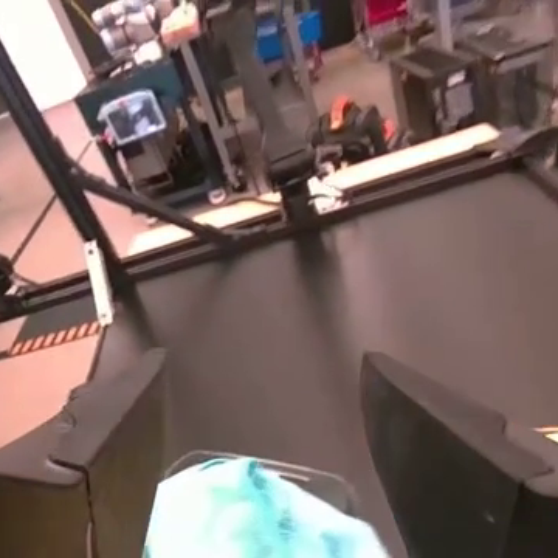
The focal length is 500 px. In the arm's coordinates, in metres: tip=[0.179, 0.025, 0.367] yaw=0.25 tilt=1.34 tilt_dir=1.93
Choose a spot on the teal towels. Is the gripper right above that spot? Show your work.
Teal towels: at (251, 509)
Spot straight below the gripper: below the image
Offset right in the image ≈ -0.071 m
Offset up in the image ≈ 0.086 m
Image right, in the arm's axes = (cos(yaw), sin(yaw)) = (cos(0.25), sin(0.25)) = (0.969, 0.247)
Image up, in the arm's axes = (-sin(yaw), cos(yaw)) = (-0.247, 0.969)
Move = offset right × image right + offset up × image up = -0.071 × (0.969, 0.247) + 0.086 × (-0.247, 0.969) = (-0.090, 0.066) m
Goal = tip + move = (0.179, 0.025) + (-0.090, 0.066) = (0.089, 0.091) m
Length of the move = √((-0.090)² + 0.066²) = 0.112 m
Lined up (within 0.02 m)? 0.112 ≥ 0.02, so no
